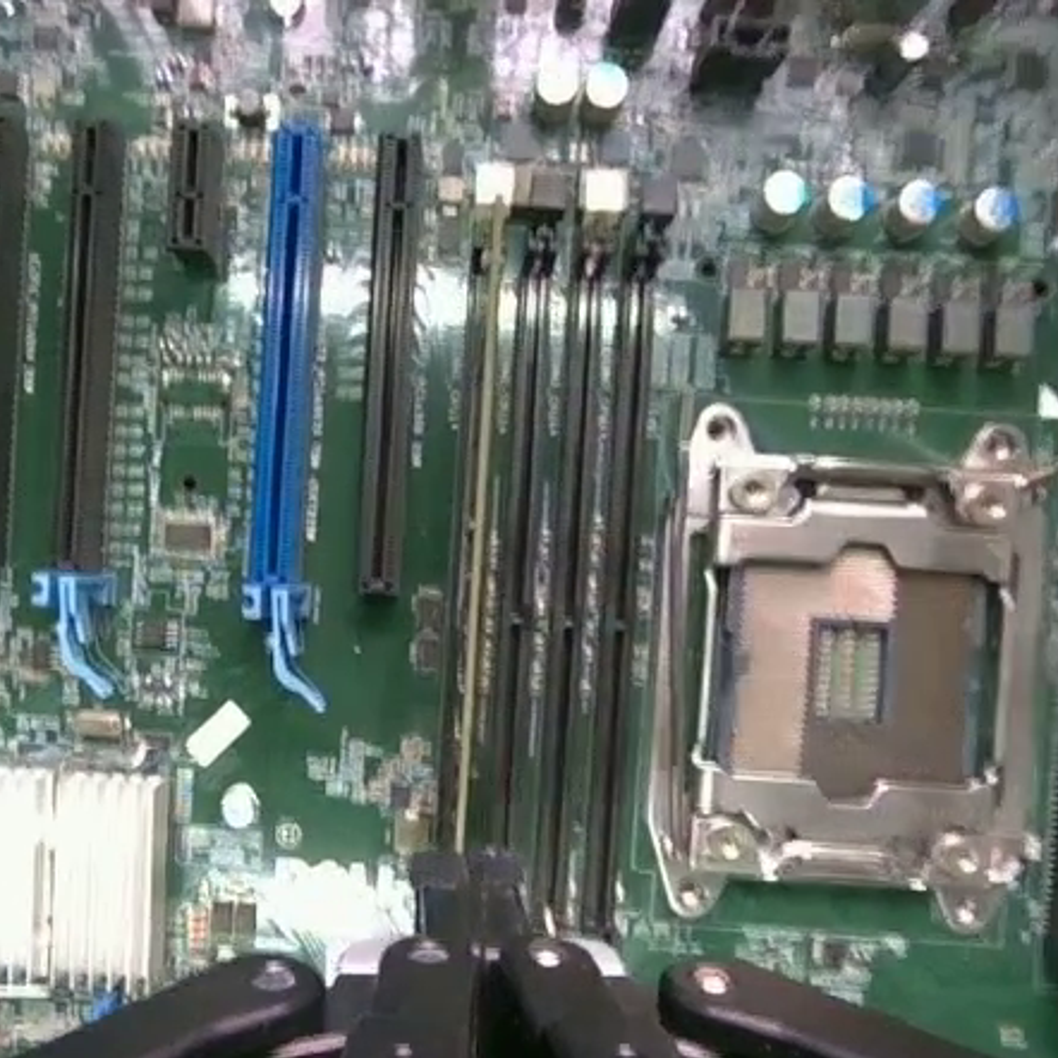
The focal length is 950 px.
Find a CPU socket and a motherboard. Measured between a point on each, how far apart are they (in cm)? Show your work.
CPU socket: pixel (848, 740), depth ≈ 18.8 cm
Motherboard: pixel (513, 420), depth ≈ 19.0 cm
Difference in the image plane ≈ 9.3 cm
Depth difference = 19.0 − 18.8 = 0.2 cm
Total distance = √(difference in the image plane² + depth difference²) = √(9.3² + 0.2²) = 9.3 cm
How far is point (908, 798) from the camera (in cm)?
18.6
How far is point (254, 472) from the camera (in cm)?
18.5
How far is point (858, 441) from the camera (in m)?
0.190
